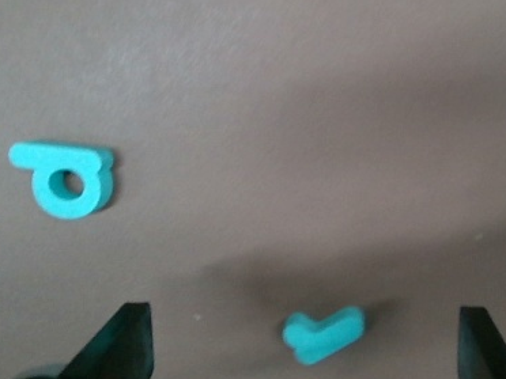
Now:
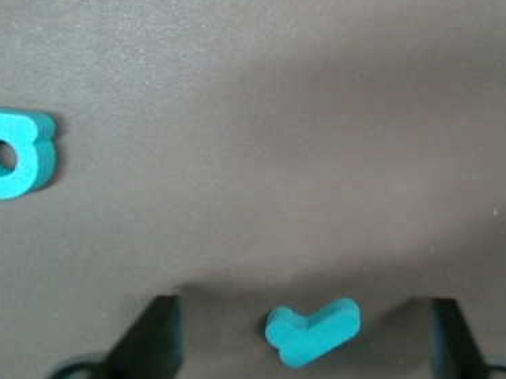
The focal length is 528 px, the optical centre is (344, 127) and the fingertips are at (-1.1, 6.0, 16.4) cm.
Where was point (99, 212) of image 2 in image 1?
[149, 229]
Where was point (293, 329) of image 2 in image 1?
[306, 332]
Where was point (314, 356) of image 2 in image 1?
[324, 355]
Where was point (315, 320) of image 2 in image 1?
[326, 324]
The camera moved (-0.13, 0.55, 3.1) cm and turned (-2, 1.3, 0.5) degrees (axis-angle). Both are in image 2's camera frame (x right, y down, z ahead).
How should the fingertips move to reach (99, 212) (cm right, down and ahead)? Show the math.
Same point in image 1: (149, 229)
Lens distortion: small
Corrected for the turn = (149, 229) rotated by (2, -1.3, -0.5) degrees = (137, 213)
Parallax in x = 137 - 99 = 38 px
Pixels from centre = 137 - 344 = -207 px
Depth = (focal length * move right - pixels from centre * move ahead) / parallax = (528 * (-0.13) - (-207) * 3.1) / 38 = (-68.64 - (-641.7)) / 38 = 573.06 / 38 = 15.1 cm
Right of the camera = (x - centre x) * depth / focal length = (99 - 344) * 15.1 / 528 = -7.0 cm
Down from the camera = (y - centre y) * depth / focal length = (212 - 127) * 15.1 / 528 = 2.4 cm
Offset = (right, down, depth) - fingertips = (-7.0, 2.4, 15.1) - (-1.1, 6.0, 16.4) = (-5.9, -3.6, -1.3) cm
Between the fingers? no
